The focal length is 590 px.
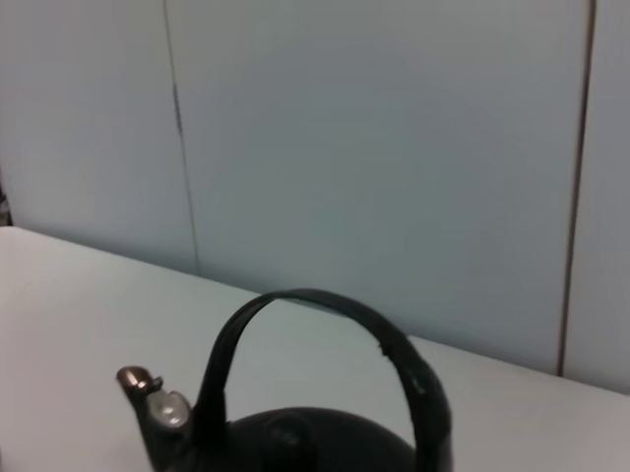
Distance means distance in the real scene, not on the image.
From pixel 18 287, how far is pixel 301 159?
354mm

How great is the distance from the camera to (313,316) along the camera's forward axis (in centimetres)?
56.0

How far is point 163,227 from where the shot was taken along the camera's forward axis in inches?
27.37

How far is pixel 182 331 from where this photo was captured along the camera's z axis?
54.0 cm

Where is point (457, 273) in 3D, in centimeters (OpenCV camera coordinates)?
(11.1, 3.0, 48.6)

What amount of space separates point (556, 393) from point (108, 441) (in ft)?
1.02

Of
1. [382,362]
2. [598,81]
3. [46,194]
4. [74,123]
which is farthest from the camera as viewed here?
[46,194]

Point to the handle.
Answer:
(422, 384)

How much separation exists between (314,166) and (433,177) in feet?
0.39

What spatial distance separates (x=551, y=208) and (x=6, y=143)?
737 mm

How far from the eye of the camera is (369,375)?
1.509 ft

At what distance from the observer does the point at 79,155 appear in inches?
29.35

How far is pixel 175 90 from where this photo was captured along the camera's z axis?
612 mm

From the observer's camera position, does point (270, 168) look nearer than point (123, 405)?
No

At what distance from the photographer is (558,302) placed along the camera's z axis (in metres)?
0.44

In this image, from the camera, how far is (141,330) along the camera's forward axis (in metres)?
0.55

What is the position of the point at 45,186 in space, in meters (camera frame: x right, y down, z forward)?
(-0.373, -0.069, 0.814)

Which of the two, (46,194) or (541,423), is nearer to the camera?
(541,423)
